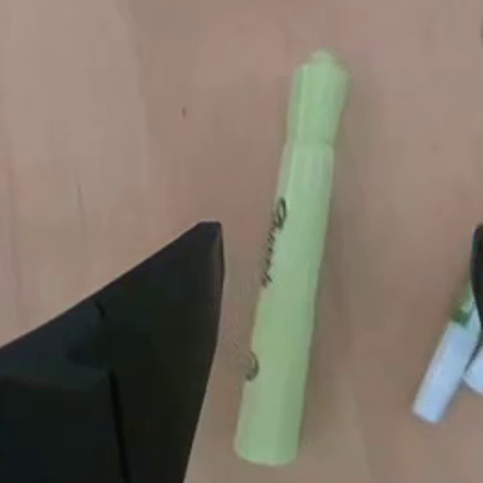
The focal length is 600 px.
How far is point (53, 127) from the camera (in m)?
0.194
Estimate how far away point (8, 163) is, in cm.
19.3
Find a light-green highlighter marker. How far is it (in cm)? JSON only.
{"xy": [269, 407], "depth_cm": 17.0}
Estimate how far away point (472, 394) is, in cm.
18.1
